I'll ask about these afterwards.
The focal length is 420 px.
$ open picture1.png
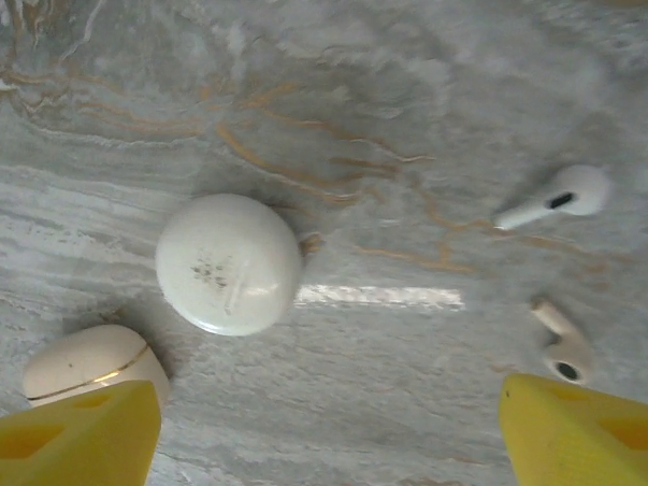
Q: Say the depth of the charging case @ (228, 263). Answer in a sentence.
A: The charging case @ (228, 263) sits about 133 mm away.
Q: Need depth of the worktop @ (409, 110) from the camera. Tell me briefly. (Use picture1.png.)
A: 130 mm from the camera.
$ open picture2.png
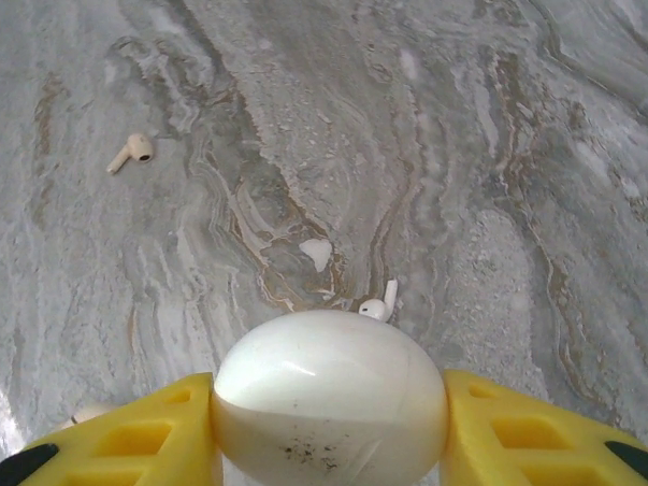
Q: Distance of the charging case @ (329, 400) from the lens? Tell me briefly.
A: 74 mm.
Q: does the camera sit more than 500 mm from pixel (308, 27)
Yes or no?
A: no
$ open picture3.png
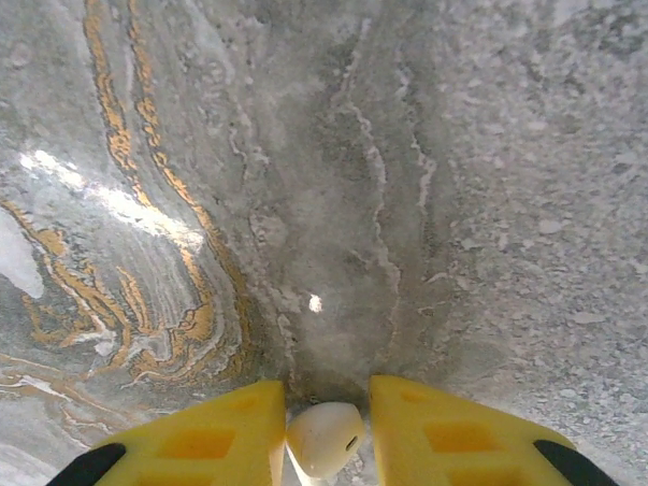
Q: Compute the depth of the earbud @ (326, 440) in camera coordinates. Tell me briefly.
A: About 90 mm.
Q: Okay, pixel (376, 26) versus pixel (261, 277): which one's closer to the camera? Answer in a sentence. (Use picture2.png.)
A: Pixel (261, 277) is in front.
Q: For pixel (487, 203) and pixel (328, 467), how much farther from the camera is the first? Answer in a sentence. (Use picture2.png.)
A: My estimate is 205 mm.
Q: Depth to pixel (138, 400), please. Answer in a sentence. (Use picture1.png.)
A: I'd estimate 86 mm.
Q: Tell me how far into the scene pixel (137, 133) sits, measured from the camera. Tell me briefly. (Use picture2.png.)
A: Roughly 281 mm from the viewpoint.
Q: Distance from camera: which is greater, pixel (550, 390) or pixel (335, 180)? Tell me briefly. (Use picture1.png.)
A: pixel (335, 180)
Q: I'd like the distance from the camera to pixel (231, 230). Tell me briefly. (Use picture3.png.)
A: Estimated at 75 mm.
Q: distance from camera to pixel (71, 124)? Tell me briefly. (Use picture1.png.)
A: 144 mm or so.
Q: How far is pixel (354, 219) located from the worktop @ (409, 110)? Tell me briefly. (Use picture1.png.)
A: 40 mm
